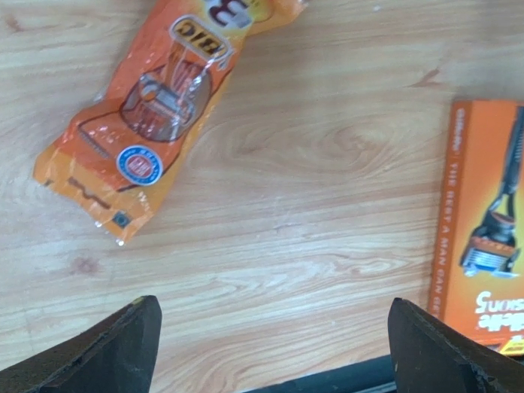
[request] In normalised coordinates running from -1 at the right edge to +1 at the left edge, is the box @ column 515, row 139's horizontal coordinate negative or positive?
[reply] negative
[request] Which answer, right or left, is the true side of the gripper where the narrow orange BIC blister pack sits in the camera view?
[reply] left
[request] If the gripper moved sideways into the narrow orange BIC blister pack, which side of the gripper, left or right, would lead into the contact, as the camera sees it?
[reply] left
